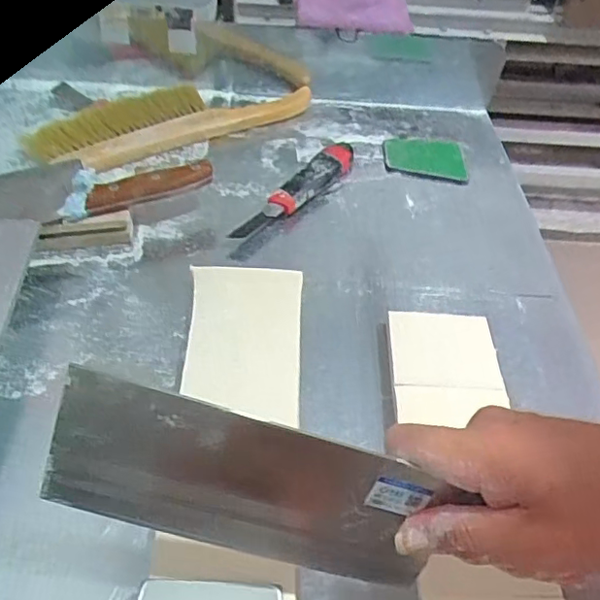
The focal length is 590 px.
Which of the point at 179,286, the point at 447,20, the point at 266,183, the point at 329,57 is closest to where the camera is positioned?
the point at 179,286

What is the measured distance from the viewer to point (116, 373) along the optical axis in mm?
482

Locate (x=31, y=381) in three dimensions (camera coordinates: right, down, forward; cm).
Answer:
(-21.3, 6.4, 46.7)

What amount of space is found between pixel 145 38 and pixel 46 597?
0.62m

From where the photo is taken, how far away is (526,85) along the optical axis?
2008 millimetres

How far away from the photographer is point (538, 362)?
0.52 metres

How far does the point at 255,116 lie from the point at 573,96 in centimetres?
181.4

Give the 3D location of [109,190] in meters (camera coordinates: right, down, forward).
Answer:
(-0.176, -0.101, 0.543)

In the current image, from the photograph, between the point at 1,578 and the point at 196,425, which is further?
the point at 1,578

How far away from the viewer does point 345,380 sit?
497mm

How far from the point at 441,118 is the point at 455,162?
0.10 m

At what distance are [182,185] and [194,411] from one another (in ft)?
1.14

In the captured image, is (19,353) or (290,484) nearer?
(290,484)

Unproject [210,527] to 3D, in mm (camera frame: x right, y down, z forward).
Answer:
(-48, 121, 312)

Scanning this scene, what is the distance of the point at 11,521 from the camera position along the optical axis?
15.64 inches

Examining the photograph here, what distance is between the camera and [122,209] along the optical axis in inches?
22.00

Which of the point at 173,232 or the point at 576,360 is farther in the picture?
the point at 173,232

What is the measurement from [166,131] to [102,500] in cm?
49.0

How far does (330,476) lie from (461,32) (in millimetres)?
1449

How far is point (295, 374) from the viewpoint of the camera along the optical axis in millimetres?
487

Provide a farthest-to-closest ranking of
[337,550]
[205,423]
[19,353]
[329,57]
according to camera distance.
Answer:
[329,57] > [19,353] > [337,550] > [205,423]

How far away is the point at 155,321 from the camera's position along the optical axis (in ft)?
1.70

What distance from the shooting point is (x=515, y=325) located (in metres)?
0.55
